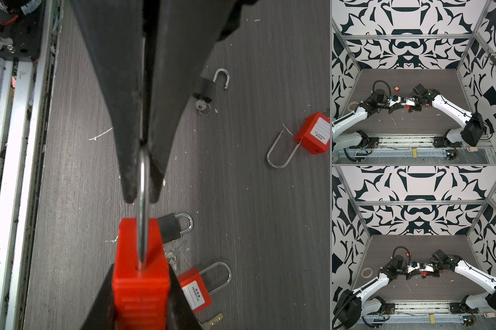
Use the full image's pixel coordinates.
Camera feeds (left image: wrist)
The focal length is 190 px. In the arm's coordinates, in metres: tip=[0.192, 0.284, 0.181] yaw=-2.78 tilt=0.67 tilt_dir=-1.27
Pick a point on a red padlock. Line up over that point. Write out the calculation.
Red padlock: pixel (139, 291)
Going straight down, the gripper lands at: (138, 272)
Offset right in the picture ≈ 0.000 m
Offset up in the picture ≈ 0.002 m
Picture right, in the arm's axes = (cos(yaw), sin(yaw)) = (cos(-2.78), sin(-2.78)) = (-0.935, -0.354)
Picture up, in the arm's axes = (-sin(yaw), cos(yaw)) = (0.354, -0.935)
Move = offset right × picture right + offset up × picture up = 0.000 × (-0.935, -0.354) + 0.002 × (0.354, -0.935) = (0.001, -0.002) m
Target = tip + move = (0.192, 0.284) + (0.001, -0.002) = (0.193, 0.282) m
Length of the move = √(0.001² + (-0.002)²) = 0.002 m
Lined up to begin with (within 0.02 m)? 0.002 < 0.02, so yes
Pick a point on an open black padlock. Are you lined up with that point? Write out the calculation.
Open black padlock: pixel (205, 85)
Going straight down, the gripper lands at: (138, 272)
Offset right in the picture ≈ 0.113 m
Offset up in the picture ≈ 0.202 m
Picture right, in the arm's axes = (cos(yaw), sin(yaw)) = (cos(-2.78), sin(-2.78)) = (-0.935, -0.354)
Picture up, in the arm's axes = (-sin(yaw), cos(yaw)) = (0.354, -0.935)
Move = offset right × picture right + offset up × picture up = 0.113 × (-0.935, -0.354) + 0.202 × (0.354, -0.935) = (-0.034, -0.229) m
Target = tip + move = (0.192, 0.284) + (-0.034, -0.229) = (0.158, 0.055) m
Length of the move = √((-0.034)² + (-0.229)²) = 0.232 m
Lined up (within 0.02 m)? 0.232 ≥ 0.02, so no
